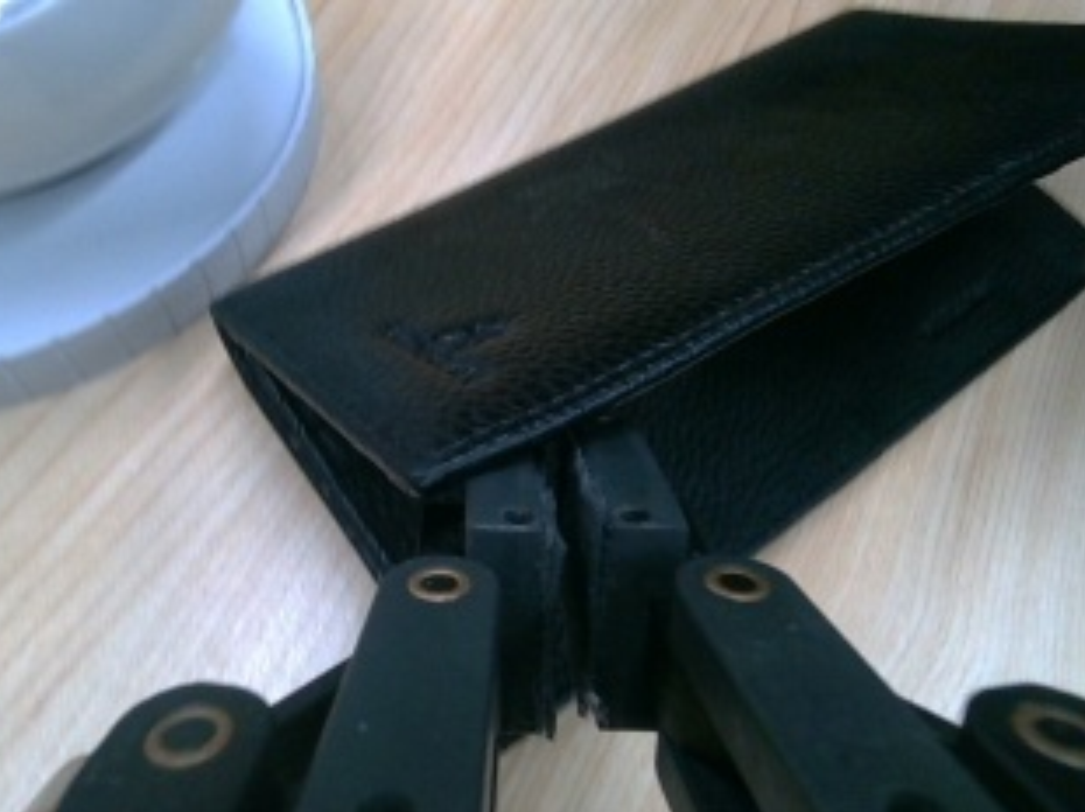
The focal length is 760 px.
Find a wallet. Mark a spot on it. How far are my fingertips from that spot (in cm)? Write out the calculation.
Where the fingertips would meet: at (534, 463), depth: about 11.2 cm
Wallet: at (736, 281), depth: about 9.8 cm
Forward = object depth - fingertip depth = 9.8 - 11.2 = -1.4 cm
Right of the fingertips: about 2.5 cm
Down from the fingertips: about -2.4 cm
Straight-line distance = sqrt(forward^2 + right^2 + down^2) = sqrt((-1.4)^2 + 2.5^2 + (-2.4)^2) = 3.7 cm
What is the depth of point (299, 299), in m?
0.126
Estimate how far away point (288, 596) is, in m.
0.137
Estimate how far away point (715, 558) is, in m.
0.074
